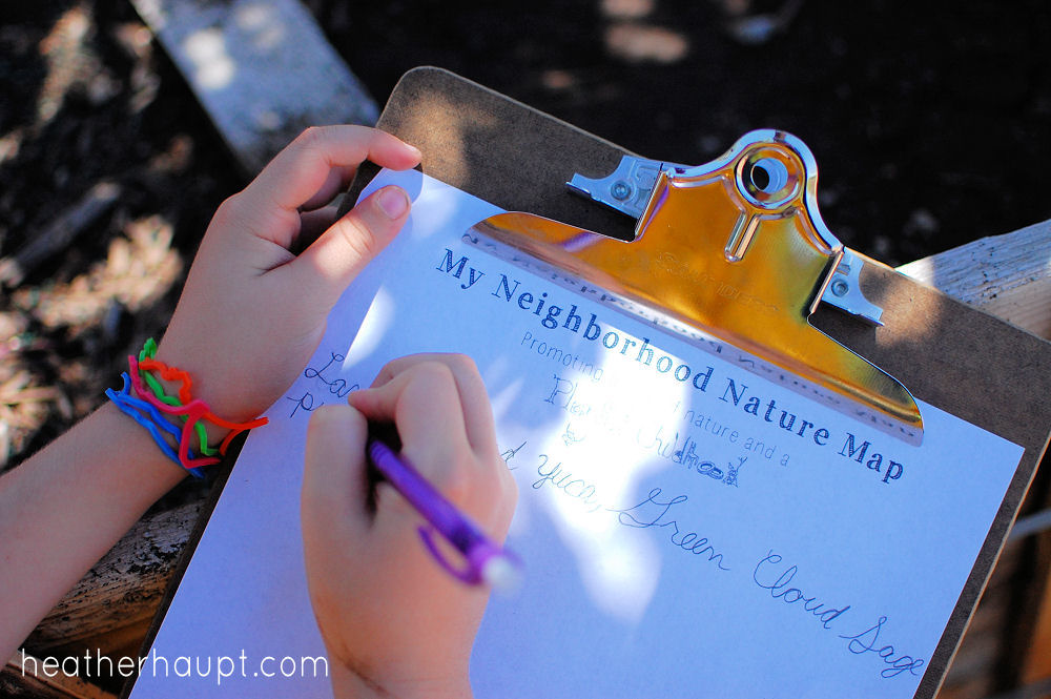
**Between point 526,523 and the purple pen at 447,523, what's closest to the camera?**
purple pen at 447,523

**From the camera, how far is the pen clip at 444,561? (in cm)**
24.3

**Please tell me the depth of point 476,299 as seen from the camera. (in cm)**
35.7

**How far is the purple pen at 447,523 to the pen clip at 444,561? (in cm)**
1.3

